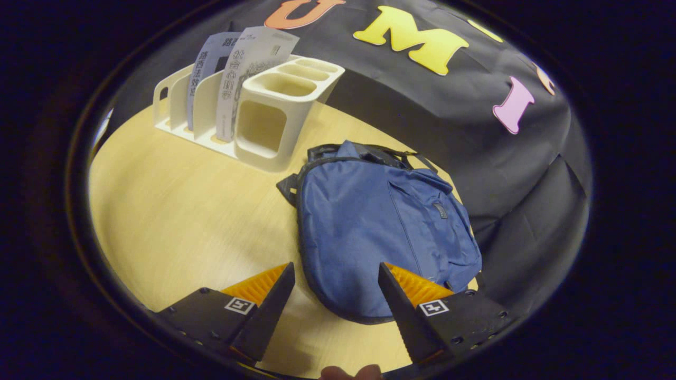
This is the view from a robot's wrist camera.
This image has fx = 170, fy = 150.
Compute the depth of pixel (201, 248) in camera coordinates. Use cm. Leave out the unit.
18.3
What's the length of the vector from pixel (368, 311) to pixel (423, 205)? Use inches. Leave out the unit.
10.3
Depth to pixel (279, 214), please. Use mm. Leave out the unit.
258
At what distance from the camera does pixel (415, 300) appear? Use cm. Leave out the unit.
8.5
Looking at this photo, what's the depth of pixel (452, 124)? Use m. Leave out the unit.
0.477
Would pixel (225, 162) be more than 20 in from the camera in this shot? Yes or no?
no
